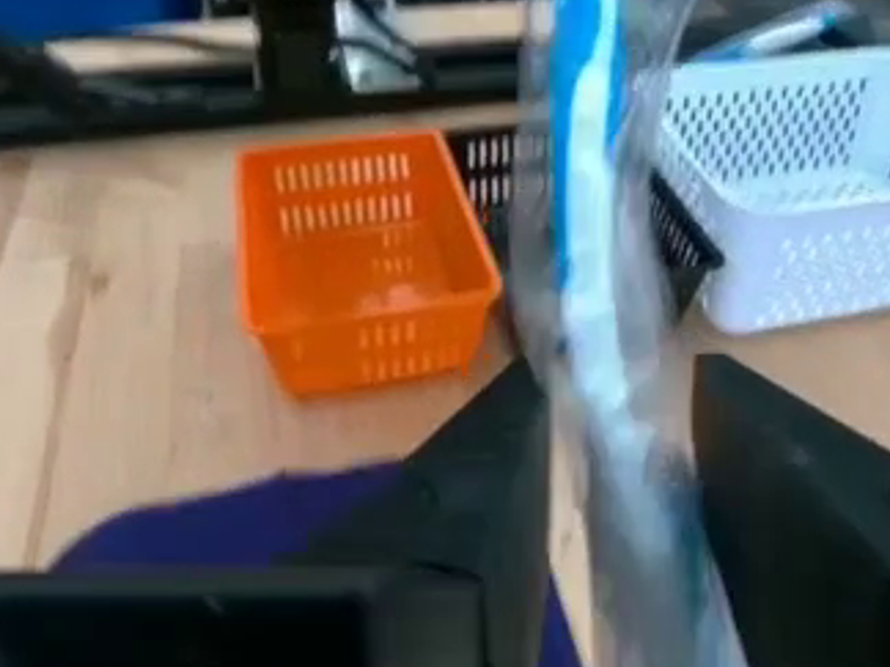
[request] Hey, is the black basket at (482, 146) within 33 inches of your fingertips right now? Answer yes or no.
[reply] yes
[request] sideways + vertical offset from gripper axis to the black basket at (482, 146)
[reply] Go 4.0 centimeters left and 7.7 centimeters down.
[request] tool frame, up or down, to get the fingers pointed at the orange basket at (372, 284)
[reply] You'd move down.
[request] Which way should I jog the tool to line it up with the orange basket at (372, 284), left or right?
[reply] For the orange basket at (372, 284), it's left.
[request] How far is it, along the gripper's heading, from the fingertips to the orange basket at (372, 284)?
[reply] The orange basket at (372, 284): 34.7 centimeters.
